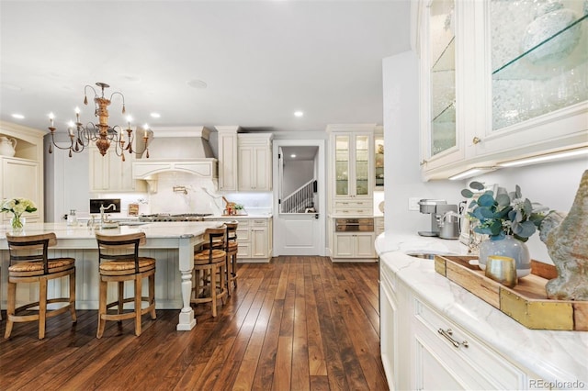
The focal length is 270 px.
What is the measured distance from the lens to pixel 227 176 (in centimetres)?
541

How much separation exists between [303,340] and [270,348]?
300 millimetres

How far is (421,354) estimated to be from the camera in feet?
3.66

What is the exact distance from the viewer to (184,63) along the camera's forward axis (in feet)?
9.50

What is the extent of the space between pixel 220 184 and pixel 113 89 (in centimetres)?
240

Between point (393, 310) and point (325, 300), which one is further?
point (325, 300)

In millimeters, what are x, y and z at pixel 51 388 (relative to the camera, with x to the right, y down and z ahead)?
(-1587, 1268, 1784)

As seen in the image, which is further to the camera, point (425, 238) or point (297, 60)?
point (297, 60)

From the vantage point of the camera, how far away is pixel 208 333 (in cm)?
252

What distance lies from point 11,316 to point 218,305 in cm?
182

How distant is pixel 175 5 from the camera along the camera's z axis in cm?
203

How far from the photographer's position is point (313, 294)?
3.53 metres

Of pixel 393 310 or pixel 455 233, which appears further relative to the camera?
pixel 455 233

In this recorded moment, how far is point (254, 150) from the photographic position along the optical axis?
5438 mm

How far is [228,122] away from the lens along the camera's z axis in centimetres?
515

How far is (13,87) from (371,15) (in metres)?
4.38

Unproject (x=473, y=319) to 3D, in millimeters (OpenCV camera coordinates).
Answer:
(494, 342, 748)

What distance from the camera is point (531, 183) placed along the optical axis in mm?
1317

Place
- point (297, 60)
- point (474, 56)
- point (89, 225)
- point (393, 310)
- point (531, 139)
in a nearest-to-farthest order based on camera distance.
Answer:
point (531, 139)
point (474, 56)
point (393, 310)
point (297, 60)
point (89, 225)

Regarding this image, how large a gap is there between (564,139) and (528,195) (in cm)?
71

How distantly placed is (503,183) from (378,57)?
185 cm

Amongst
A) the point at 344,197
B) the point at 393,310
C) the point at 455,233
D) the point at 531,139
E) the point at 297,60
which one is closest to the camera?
the point at 531,139

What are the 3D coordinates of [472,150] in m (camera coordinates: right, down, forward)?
(0.78, -0.20, 1.19)
